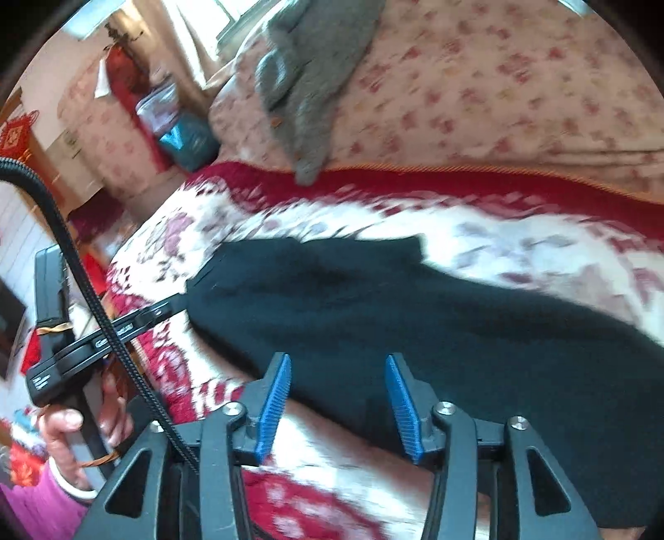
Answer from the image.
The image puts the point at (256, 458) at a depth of 0.062 metres.
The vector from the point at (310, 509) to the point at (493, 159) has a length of 0.440 metres.
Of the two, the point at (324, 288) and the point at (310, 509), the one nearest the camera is the point at (310, 509).
